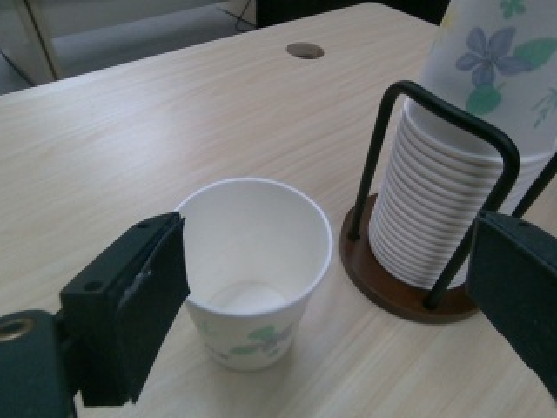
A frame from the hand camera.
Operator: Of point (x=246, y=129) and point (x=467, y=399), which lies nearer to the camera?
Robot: Point (x=467, y=399).
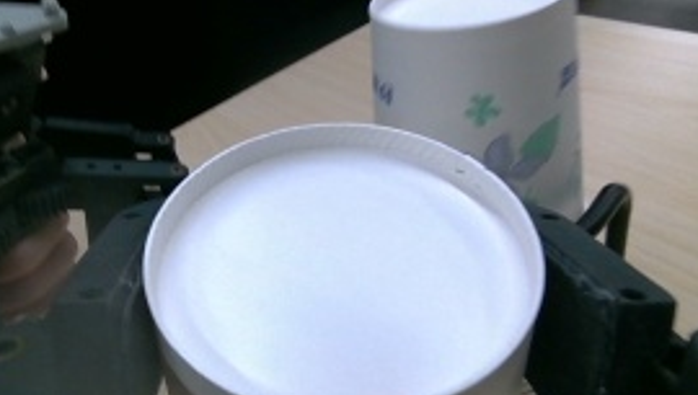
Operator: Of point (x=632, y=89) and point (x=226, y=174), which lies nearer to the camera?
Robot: Point (x=226, y=174).
